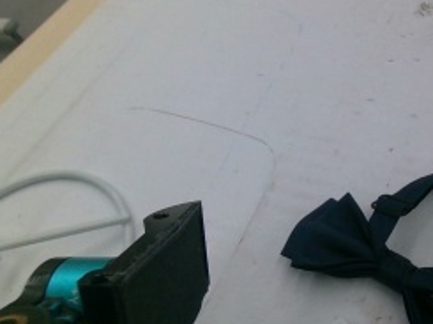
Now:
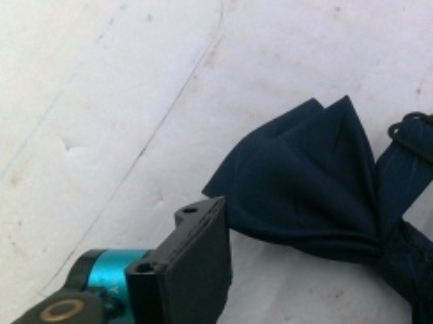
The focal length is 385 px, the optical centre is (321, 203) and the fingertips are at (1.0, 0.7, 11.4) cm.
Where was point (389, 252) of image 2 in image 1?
[382, 265]
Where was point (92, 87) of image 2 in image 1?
[209, 211]
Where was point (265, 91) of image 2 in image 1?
[305, 198]
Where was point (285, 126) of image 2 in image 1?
[318, 213]
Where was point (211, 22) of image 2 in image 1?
[269, 168]
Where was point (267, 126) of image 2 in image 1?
[309, 215]
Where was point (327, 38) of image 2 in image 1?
[333, 166]
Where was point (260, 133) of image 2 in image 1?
[306, 219]
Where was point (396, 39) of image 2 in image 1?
[371, 161]
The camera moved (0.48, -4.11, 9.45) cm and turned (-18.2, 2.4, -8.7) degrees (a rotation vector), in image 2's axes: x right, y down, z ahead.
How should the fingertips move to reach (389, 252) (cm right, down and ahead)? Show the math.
Same point in image 1: (382, 265)
Lens distortion: small
Corrected for the turn = (382, 265) rotated by (18.2, -2.4, 8.7) degrees = (365, 149)
Disparity in y = 149 − 252 = -103 px
Pixels from centre = 149 − 203 = -54 px
Depth = (focal length × move down − pixels from centre × move ahead) ÷ disparity = (385 × (-4.11) − (-54) × 9.45) ÷ (-103) = (-1582.35 − (-510.3)) ÷ (-103) = -1072.05 ÷ (-103) = 10.4 cm
Right of the camera = (x − centre x) × depth ÷ focal length = (389 − 321) × 10.4 ÷ 385 = 1.8 cm
Down from the camera = (y − centre y) × depth ÷ focal length = (252 − 203) × 10.4 ÷ 385 = 1.3 cm
From the fingertips = (right, down, depth) − fingertips = (1.8, 1.3, 10.4) − (1.0, 0.7, 11.4) = (0.8, 0.6, -1.0) cm
Would closing now pinch that exact spot? yes
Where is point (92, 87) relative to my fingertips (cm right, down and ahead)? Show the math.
Same point in image 1: (209, 211)
Lens distortion: small
Corrected for the turn = (209, 211) rotated by (18.2, -2.4, 8.7) degrees = (195, 65)
Disparity in x = 195 − 92 = 103 px
Pixels from centre = 195 − 321 = -126 px
Depth = (focal length × move right − pixels from centre × move ahead) ÷ disparity = (385 × 0.48 − (-126) × 9.45) ÷ 103 = (184.8 − (-1190.7)) ÷ 103 = 1375.5 ÷ 103 = 13.4 cm
Right of the camera = (x − centre x) × depth ÷ focal length = (92 − 321) × 13.4 ÷ 385 = -8.0 cm
Down from the camera = (y − centre y) × depth ÷ focal length = (87 − 203) × 13.4 ÷ 385 = -4.0 cm
From the fingertips = (right, down, depth) − fingertips = (-8.0, -4.0, 13.4) − (1.0, 0.7, 11.4) = (-9.0, -4.7, 2.0) cm
Would closing now pinch that exact spot? no
